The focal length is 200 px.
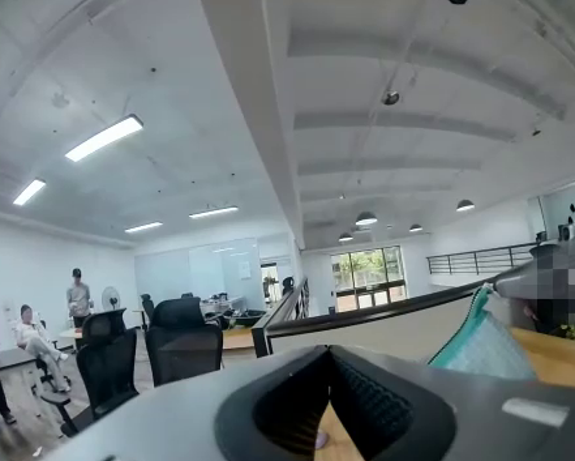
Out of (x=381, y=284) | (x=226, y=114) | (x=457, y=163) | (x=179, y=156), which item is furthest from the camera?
(x=381, y=284)

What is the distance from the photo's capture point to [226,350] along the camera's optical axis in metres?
1.276

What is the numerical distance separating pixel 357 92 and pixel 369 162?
2.164 metres

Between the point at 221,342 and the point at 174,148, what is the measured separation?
3.656 metres

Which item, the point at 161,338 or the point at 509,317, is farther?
the point at 161,338

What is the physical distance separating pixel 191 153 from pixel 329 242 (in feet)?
15.425

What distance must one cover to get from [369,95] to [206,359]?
3.793 m

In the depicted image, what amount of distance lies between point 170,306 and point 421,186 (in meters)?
6.927

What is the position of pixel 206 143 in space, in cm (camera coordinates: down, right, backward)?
(-159.5, -150.5, -350.2)

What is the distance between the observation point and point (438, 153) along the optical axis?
13.157 feet

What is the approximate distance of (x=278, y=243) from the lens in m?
5.596

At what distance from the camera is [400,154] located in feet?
13.880

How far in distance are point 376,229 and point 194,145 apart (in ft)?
18.495

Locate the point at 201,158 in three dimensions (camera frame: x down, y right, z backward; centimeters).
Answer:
(-145.4, -176.3, -391.7)

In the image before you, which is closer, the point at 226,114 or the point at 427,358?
the point at 427,358

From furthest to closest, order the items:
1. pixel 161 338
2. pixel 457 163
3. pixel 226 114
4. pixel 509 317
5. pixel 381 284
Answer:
1. pixel 381 284
2. pixel 457 163
3. pixel 226 114
4. pixel 161 338
5. pixel 509 317

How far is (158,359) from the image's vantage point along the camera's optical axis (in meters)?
0.963

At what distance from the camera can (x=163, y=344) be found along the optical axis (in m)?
1.005

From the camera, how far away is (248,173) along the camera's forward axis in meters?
4.745

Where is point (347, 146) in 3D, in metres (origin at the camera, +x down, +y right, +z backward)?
(-1.833, 1.230, -3.984)

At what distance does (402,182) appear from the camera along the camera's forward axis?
5274 millimetres

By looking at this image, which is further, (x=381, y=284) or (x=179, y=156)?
(x=381, y=284)

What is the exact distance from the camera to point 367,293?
19.534 feet
